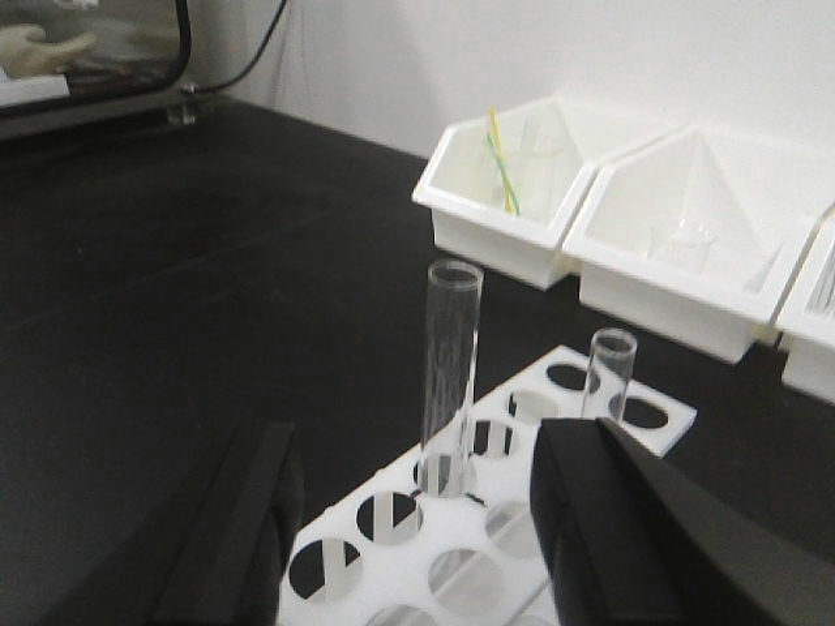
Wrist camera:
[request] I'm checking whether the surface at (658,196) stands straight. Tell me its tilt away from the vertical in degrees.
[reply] 24 degrees
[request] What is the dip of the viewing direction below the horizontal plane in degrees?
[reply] 32 degrees
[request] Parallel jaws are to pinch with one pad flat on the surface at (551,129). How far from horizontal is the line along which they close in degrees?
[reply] 33 degrees
